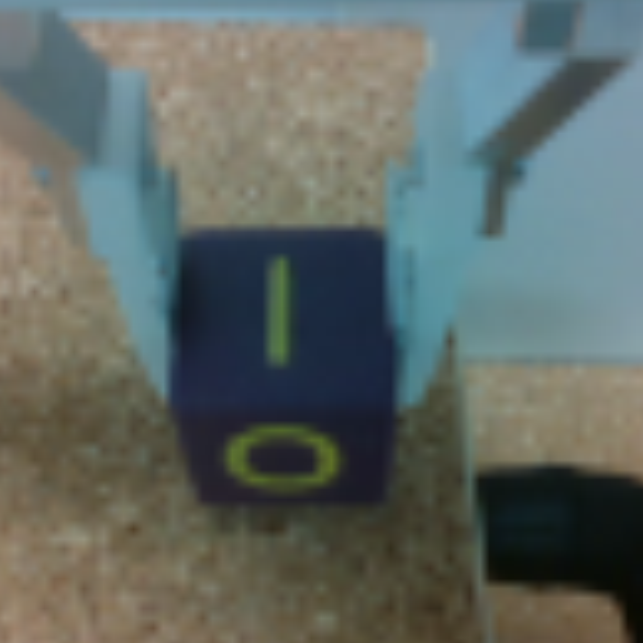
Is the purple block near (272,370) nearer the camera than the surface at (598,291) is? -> yep
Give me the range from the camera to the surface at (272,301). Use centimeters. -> Its depth is about 18.3cm.
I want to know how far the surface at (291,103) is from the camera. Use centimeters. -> Estimated at 27.2cm.
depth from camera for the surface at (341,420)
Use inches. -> Depth: 7.1in.
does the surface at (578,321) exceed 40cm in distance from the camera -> yep
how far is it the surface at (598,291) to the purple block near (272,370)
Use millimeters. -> The distance is about 310mm.
